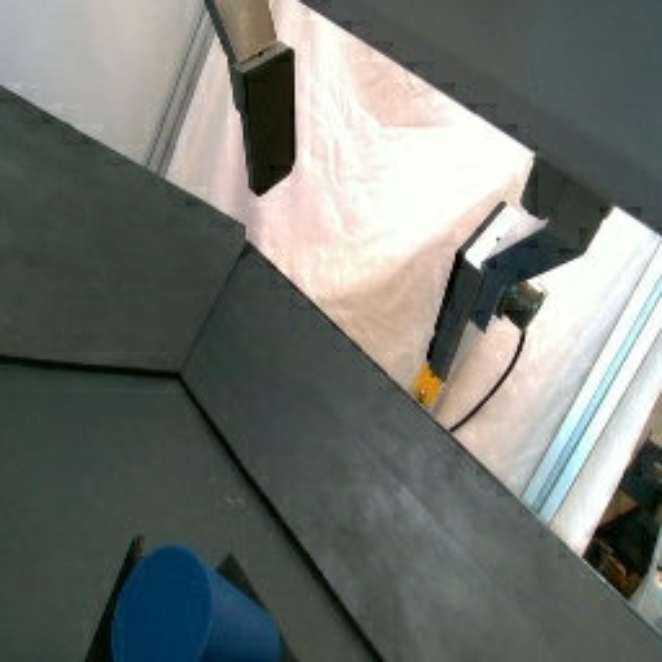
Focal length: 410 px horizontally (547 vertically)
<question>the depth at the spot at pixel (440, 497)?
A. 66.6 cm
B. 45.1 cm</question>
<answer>B. 45.1 cm</answer>
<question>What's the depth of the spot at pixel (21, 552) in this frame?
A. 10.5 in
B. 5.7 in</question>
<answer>A. 10.5 in</answer>
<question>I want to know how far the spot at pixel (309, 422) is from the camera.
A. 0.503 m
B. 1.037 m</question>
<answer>A. 0.503 m</answer>
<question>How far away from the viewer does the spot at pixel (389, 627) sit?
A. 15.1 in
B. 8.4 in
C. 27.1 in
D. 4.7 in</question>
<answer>A. 15.1 in</answer>
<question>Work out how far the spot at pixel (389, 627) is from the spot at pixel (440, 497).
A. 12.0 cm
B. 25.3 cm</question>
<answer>A. 12.0 cm</answer>
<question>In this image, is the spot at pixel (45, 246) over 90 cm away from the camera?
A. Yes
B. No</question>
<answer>B. No</answer>
